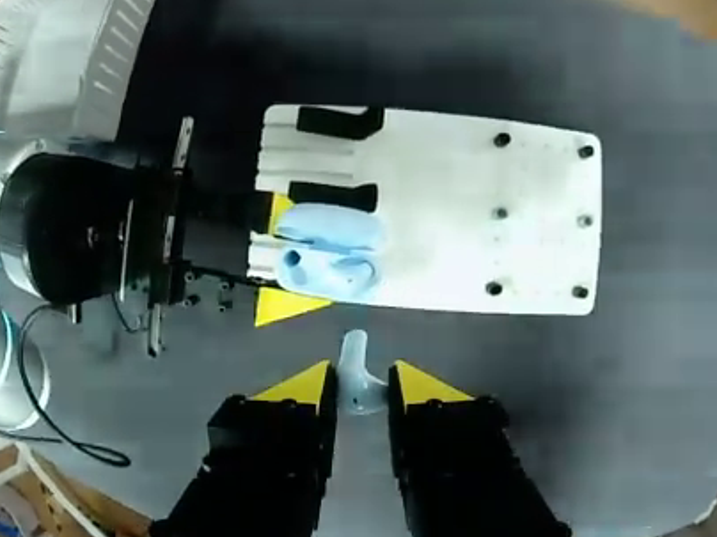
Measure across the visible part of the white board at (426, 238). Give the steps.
Real size ≈ 15.8 cm
Opposite edges: (421, 309), (435, 114)
Size in pixels = √((435 − 421)² + (309 − 114)²) = 196 px
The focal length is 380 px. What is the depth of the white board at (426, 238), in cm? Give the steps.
Depth = focal length × real size / size in pixels = 380 × 15.8 / 196 = 30.6 cm
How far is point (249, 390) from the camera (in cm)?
30.0
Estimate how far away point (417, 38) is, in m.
0.305
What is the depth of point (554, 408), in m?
0.292
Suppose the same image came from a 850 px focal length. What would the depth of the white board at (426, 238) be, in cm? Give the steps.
Depth = focal length × real size / size in pixels = 850 × 15.8 / 196 = 68.5 cm
